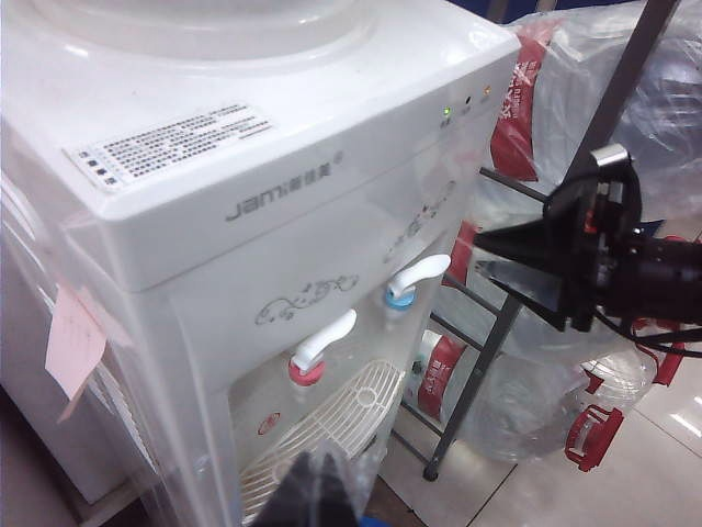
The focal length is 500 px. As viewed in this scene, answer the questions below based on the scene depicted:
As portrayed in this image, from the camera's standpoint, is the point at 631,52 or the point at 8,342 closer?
the point at 631,52

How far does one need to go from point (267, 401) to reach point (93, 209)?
29.7cm

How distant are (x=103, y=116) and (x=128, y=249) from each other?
0.07 metres

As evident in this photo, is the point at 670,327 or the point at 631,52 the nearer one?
the point at 670,327

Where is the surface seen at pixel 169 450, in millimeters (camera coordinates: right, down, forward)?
(-125, 121, 328)

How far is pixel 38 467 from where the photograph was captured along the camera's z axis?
708 millimetres

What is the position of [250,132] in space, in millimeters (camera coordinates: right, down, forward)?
(-49, -59, 222)

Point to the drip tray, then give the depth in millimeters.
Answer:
[329, 422], 537 millimeters

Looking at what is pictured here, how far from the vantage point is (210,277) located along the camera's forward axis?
23.1 cm

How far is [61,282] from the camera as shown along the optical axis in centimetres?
32.6

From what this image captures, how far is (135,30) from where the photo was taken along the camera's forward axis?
24.2 cm

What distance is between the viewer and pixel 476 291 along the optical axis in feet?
2.48

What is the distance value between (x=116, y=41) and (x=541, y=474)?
116.9 cm

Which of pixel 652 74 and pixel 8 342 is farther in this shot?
pixel 8 342

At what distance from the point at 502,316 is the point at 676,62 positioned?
0.36 meters

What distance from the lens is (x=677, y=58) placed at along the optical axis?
457 mm

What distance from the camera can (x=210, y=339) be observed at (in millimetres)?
258

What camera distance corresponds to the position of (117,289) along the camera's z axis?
0.21m
